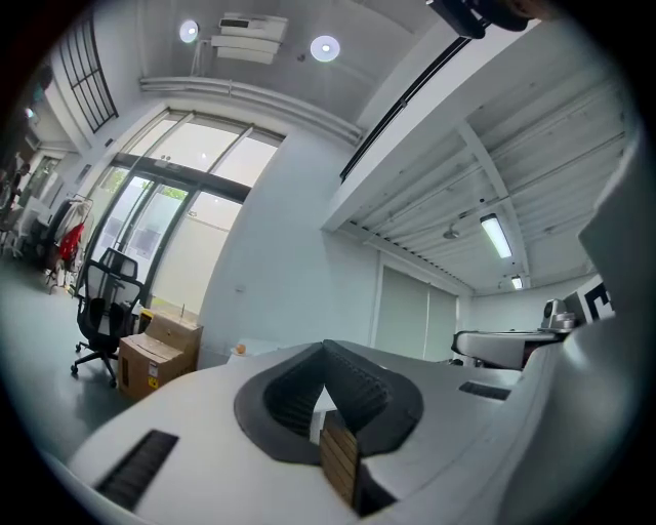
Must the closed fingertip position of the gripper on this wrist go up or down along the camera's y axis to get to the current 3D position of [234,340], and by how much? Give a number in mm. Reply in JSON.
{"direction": "down", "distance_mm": 828}

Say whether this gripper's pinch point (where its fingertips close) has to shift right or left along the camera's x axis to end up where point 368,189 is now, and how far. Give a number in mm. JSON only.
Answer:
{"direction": "right", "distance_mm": 393}

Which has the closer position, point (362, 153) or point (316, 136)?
point (362, 153)

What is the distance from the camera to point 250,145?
253.3 centimetres

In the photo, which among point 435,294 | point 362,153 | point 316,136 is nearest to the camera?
point 362,153

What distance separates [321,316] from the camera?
1953 mm

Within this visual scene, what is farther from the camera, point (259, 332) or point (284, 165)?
point (284, 165)

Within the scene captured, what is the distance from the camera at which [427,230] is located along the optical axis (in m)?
2.130

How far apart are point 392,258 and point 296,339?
7.062 ft

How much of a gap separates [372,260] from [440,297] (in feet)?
8.548

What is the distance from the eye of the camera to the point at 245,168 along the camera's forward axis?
2.363 metres

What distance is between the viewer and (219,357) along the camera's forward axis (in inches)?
52.45

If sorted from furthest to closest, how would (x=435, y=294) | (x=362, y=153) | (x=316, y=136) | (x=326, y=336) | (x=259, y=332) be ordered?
(x=435, y=294), (x=316, y=136), (x=362, y=153), (x=326, y=336), (x=259, y=332)

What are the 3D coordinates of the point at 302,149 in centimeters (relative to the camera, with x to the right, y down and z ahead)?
(-48.2, -218.4, 257.1)

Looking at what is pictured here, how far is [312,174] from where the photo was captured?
248.5 centimetres

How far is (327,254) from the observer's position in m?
2.217

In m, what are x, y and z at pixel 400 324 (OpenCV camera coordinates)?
(1.390, 1.195, 2.704)

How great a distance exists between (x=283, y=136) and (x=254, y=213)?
238.6 cm

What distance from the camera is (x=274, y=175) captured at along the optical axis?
7.153ft

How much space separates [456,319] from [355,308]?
3945 millimetres

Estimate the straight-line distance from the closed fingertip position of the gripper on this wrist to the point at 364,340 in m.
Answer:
2.345

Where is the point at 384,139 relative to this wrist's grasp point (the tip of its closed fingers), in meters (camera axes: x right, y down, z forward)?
(0.506, -1.164, 1.029)

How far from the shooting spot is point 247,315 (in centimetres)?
160.6

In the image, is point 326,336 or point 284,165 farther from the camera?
point 284,165

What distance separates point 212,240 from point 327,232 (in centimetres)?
168.0

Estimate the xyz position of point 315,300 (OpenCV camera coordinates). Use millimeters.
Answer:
(-166, 502, 1975)

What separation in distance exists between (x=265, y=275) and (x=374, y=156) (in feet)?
5.728
